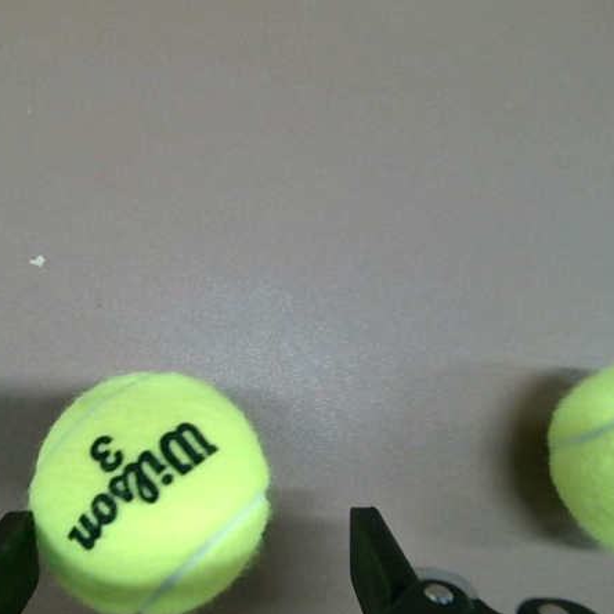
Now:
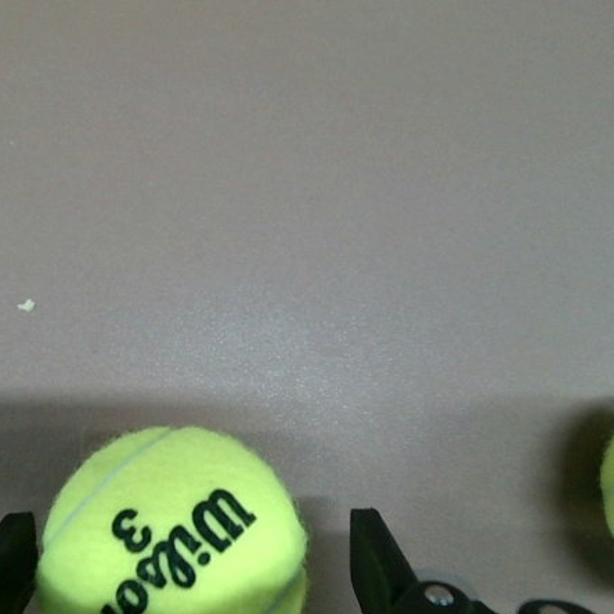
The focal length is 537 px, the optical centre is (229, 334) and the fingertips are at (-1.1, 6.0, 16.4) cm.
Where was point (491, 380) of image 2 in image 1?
[457, 349]
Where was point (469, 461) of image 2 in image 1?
[433, 419]
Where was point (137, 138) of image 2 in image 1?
[144, 113]
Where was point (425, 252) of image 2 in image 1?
[403, 230]
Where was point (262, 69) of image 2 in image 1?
[261, 55]
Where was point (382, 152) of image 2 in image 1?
[368, 137]
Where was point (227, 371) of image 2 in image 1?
[219, 329]
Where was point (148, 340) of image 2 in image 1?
[148, 300]
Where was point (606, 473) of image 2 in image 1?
[552, 431]
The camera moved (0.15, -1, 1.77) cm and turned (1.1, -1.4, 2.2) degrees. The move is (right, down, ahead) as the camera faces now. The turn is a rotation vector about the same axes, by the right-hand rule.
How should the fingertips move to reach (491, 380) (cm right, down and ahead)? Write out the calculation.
In image 1: (457, 349)
Lens distortion: small
Corrected for the turn = (457, 349) rotated by (-1.1, 1.4, -2.2) degrees = (473, 350)
Parallax in y = 350 - 380 = -30 px
Pixels from centre = 350 - 334 = 16 px
Depth = (focal length * move down - pixels from centre * move ahead) / parallax = (537 * (-1) - 16 * 1.77) / (-30) = (-537 - 28.32) / (-30) = -565.32 / (-30) = 18.8 cm
Right of the camera = (x - centre x) * depth / focal length = (491 - 229) * 18.8 / 537 = 9.2 cm
Down from the camera = (y - centre y) * depth / focal length = (380 - 334) * 18.8 / 537 = 1.6 cm
Offset = (right, down, depth) - fingertips = (9.2, 1.6, 18.8) - (-1.1, 6.0, 16.4) = (10.3, -4.4, 2.4) cm
Between the fingers? no
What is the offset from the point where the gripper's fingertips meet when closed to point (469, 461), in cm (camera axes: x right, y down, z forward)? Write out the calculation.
In image 1: (433, 419)
Lens distortion: small
Corrected for the turn = (433, 419) rotated by (-1.1, 1.4, -2.2) degrees = (452, 422)
Parallax in y = 422 - 461 = -39 px
Pixels from centre = 422 - 334 = 88 px
Depth = (focal length * move down - pixels from centre * move ahead) / parallax = (537 * (-1) - 88 * 1.77) / (-39) = (-537 - 155.76) / (-39) = -692.76 / (-39) = 17.8 cm
Right of the camera = (x - centre x) * depth / focal length = (469 - 229) * 17.8 / 537 = 8.0 cm
Down from the camera = (y - centre y) * depth / focal length = (461 - 334) * 17.8 / 537 = 4.2 cm
Offset = (right, down, depth) - fingertips = (8.0, 4.2, 17.8) - (-1.1, 6.0, 16.4) = (9.1, -1.8, 1.4) cm
Between the fingers? no
